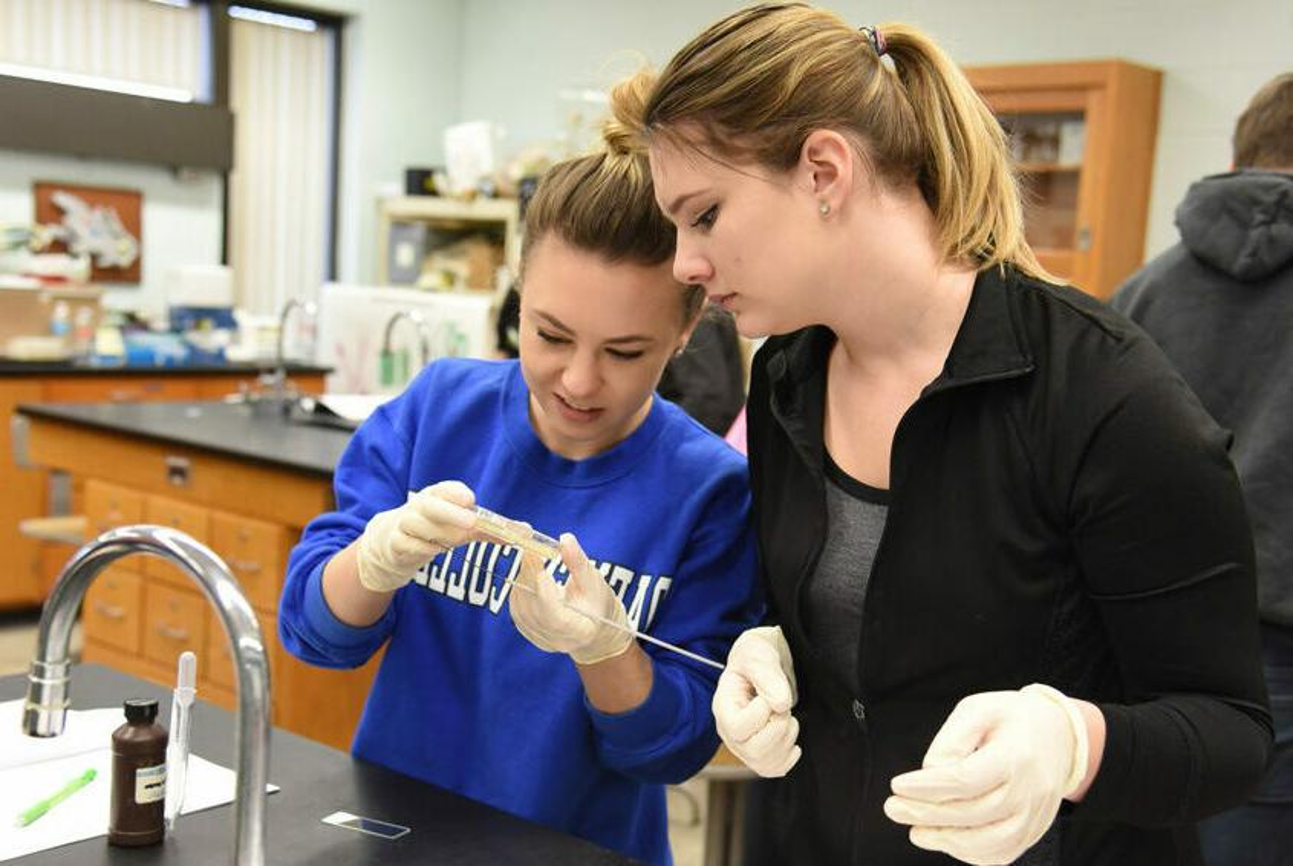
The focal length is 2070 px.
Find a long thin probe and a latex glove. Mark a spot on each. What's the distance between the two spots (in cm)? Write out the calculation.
Long thin probe: pixel (625, 629), depth ≈ 151.7 cm
Latex glove: pixel (759, 703), depth ≈ 147.4 cm
Offset in the image plane ≈ 10.8 cm
Depth offset = 151.7 − 147.4 = 4.3 cm
Total distance = √(offset in the image plane² + depth offset²) = √(10.8² + 4.3²) = 11.6 cm
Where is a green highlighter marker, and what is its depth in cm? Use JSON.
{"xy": [55, 797], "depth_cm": 149.9}
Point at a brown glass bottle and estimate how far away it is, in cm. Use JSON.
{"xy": [138, 778], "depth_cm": 142.7}
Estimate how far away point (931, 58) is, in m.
1.472
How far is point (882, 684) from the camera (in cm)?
145.5
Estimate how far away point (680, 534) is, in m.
1.626
